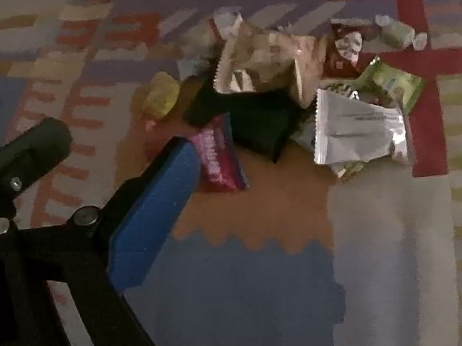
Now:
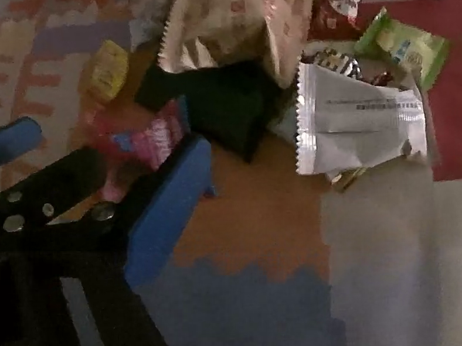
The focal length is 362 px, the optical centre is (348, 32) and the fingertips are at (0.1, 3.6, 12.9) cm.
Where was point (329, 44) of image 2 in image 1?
[337, 80]
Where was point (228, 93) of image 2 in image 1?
[262, 112]
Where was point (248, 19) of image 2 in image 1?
[282, 58]
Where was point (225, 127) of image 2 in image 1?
[257, 137]
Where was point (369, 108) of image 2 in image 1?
[364, 119]
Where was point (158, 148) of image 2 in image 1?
[203, 153]
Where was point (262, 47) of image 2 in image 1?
[290, 78]
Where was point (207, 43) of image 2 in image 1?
[250, 73]
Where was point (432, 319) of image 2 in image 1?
[414, 285]
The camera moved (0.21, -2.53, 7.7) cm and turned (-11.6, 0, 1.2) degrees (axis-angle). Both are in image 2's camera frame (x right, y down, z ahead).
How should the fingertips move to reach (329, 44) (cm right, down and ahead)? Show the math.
In image 1: (337, 80)
Lens distortion: small
With the camera's turn undone = (337, 80) rotated by (11.6, 0, -1.2) degrees = (337, 7)
Disparity in y = 7 − 44 = -37 px
Pixels from centre = 7 − 32 = -25 px
Depth = (focal length × move down − pixels from centre × move ahead) ÷ disparity = (362 × (-2.53) − (-25) × 7.7) ÷ (-37) = (-915.86 − (-192.5)) ÷ (-37) = -723.36 ÷ (-37) = 19.6 cm
Right of the camera = (x − centre x) × depth ÷ focal length = (329 − 348) × 19.6 ÷ 362 = -1.0 cm
Down from the camera = (y − centre y) × depth ÷ focal length = (44 − 32) × 19.6 ÷ 362 = 0.6 cm
From the fingertips = (right, down, depth) − fingertips = (-1.0, 0.6, 19.6) − (0.1, 3.6, 12.9) = (-1.1, -3.0, 6.7) cm
Between the fingers? no
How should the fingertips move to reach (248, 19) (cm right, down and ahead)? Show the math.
In image 1: (282, 58)
Lens distortion: small
With the camera's turn undone = (282, 58) rotated by (11.6, 0, -1.2) degrees = (281, -14)
Disparity in x = 281 − 248 = 33 px
Pixels from centre = 281 − 348 = -67 px
Depth = (focal length × move right − pixels from centre × move ahead) ÷ disparity = (362 × 0.21 − (-67) × 7.7) ÷ 33 = (76.02 − (-515.9)) ÷ 33 = 591.92 ÷ 33 = 17.9 cm
Right of the camera ≈ -5.1 cm
Down from the camera ≈ -0.6 cm
From the fingertips = (right, down, depth) − fingertips = (-5.1, -0.6, 17.9) − (0.1, 3.6, 12.9) = (-5.2, -4.2, 5.0) cm
Between the fingers? no
